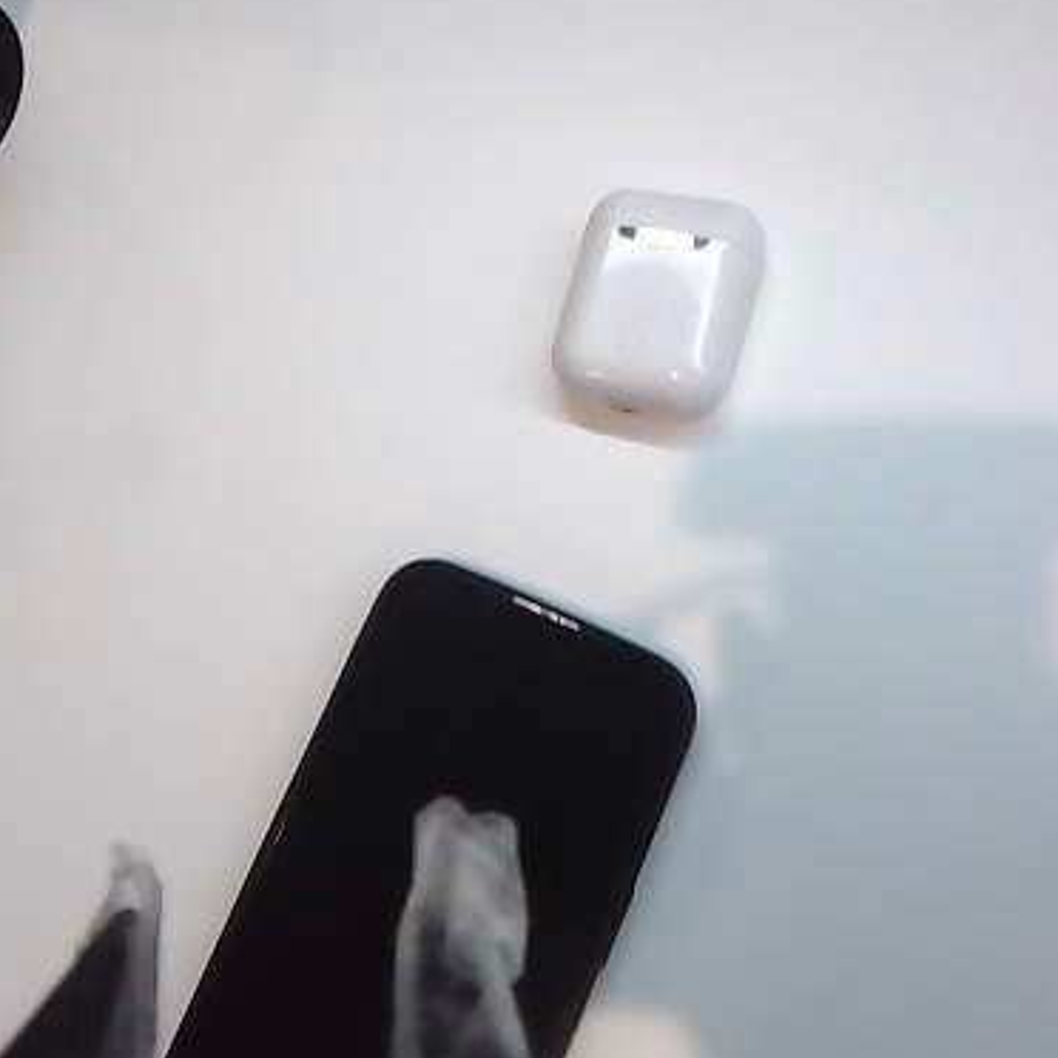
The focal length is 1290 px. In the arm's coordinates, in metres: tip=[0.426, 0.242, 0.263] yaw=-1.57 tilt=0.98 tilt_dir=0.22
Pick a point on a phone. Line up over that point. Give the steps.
Phone: pixel (484, 698)
Going straight down, the gripper lands at: (658, 966)
Gap right in the picture: about -0.034 m
Gap up in the picture: about 0.056 m
Picture right, in the arm's axes = (cos(yaw), sin(yaw)) = (cos(-1.57), sin(-1.57)) = (0.001, -1.000)
Picture up, in the arm's axes = (-sin(yaw), cos(yaw)) = (1.000, 0.001)
Move = gap right * picture right + gap up * picture up = -0.034 * (0.001, -1.000) + 0.056 * (1.000, 0.001) = (0.056, 0.034) m
New position = tip + move = (0.426, 0.242) + (0.056, 0.034) = (0.482, 0.276) m
Distance to move = sqrt(0.056^2 + 0.034^2) = 0.066 m
Lined up before the move (within 0.02 m)? 0.066 >= 0.02, so no
